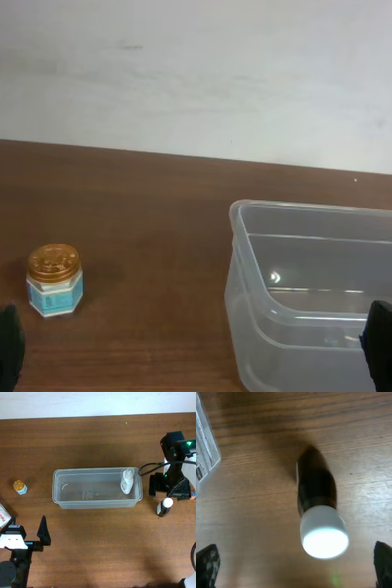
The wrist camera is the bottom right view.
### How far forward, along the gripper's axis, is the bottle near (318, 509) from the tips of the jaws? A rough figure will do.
Around 1 inch forward.

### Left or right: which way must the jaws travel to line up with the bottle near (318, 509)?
Confirmed: right.

